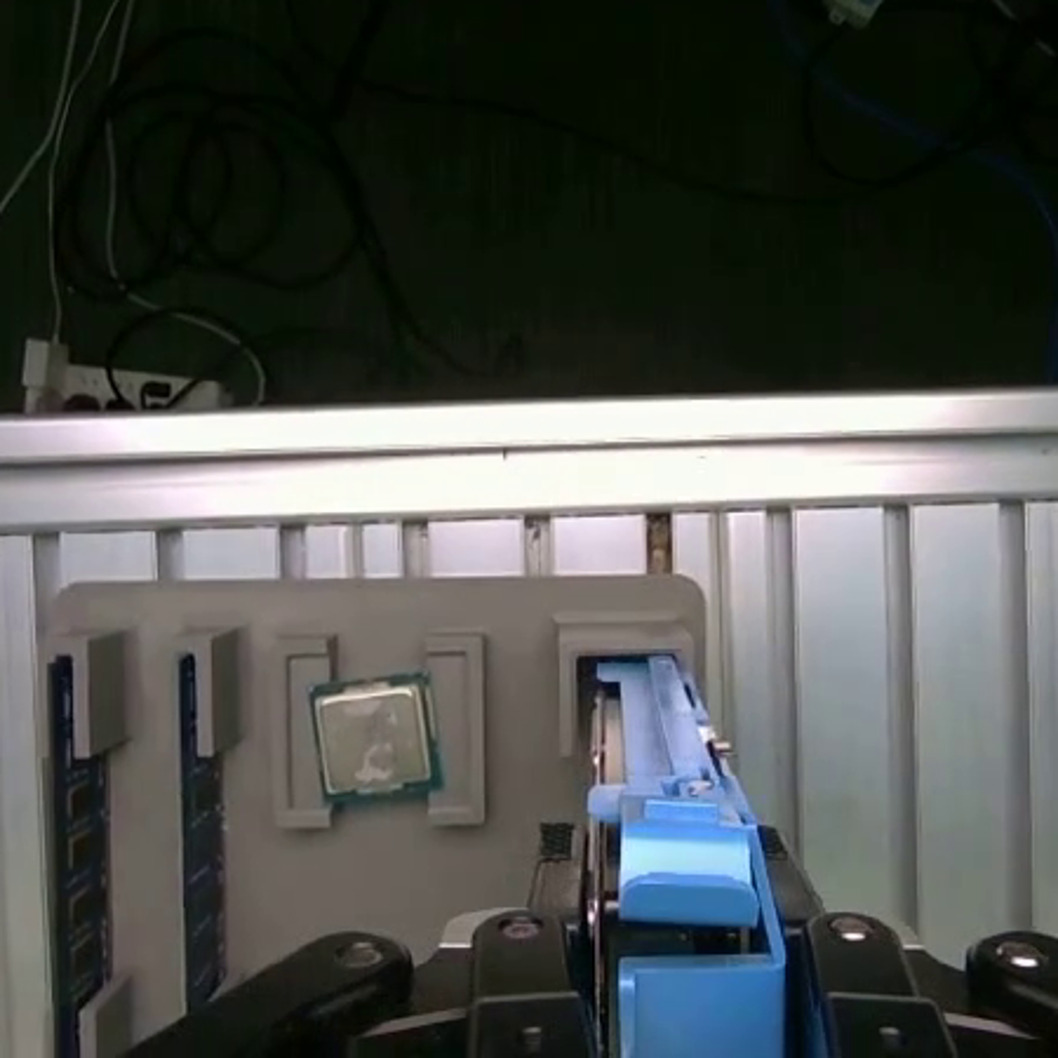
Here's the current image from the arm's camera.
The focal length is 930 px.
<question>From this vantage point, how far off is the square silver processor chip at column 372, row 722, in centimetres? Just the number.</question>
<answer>28.5</answer>
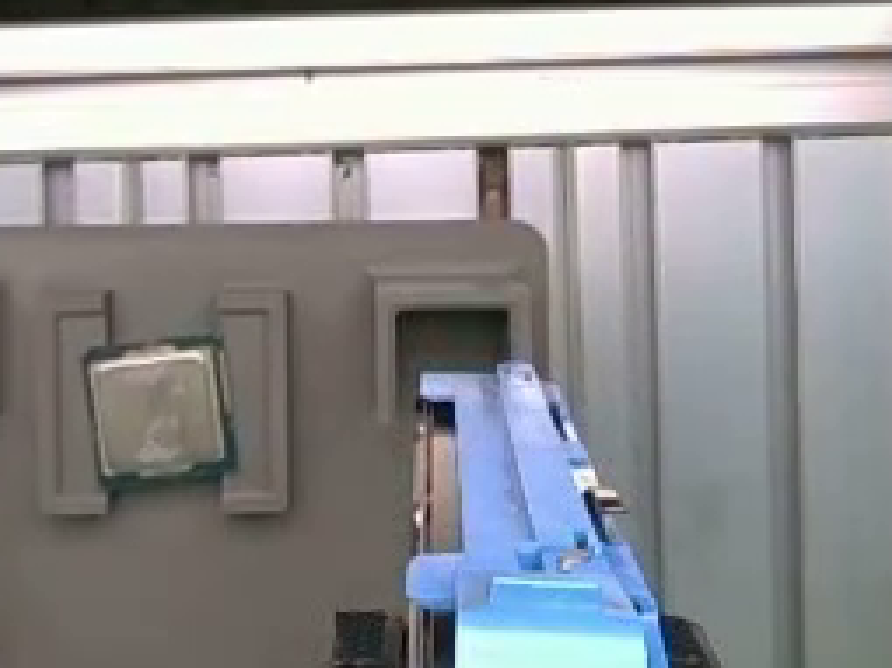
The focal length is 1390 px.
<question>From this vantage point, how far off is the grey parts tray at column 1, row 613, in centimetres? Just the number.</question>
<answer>37.2</answer>
